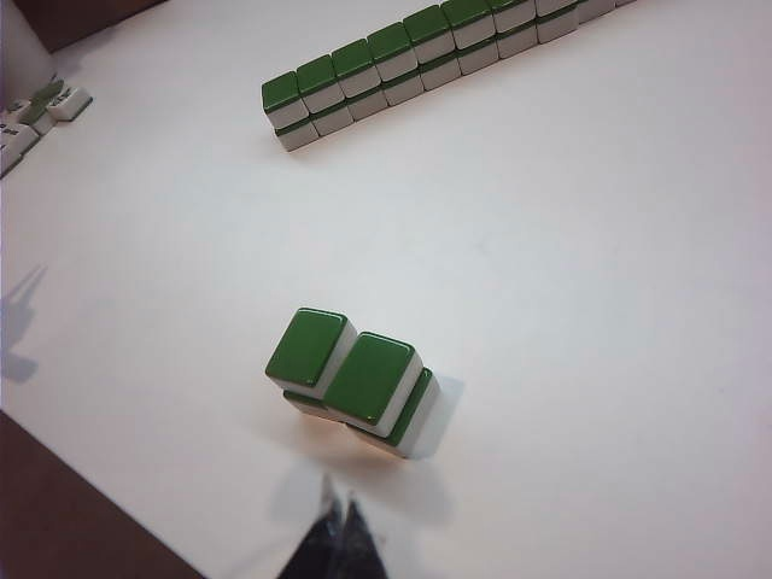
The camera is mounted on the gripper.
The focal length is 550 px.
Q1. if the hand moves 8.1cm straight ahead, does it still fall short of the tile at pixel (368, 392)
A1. Yes

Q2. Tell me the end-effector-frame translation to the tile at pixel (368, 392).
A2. 0.5cm to the left, then 9.6cm down, then 13.3cm forward

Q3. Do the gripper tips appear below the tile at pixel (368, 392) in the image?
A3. Yes

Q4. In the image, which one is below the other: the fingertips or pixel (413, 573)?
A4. Pixel (413, 573)

